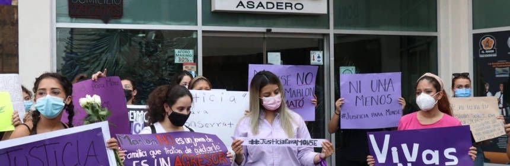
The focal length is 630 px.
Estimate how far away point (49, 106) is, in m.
3.971
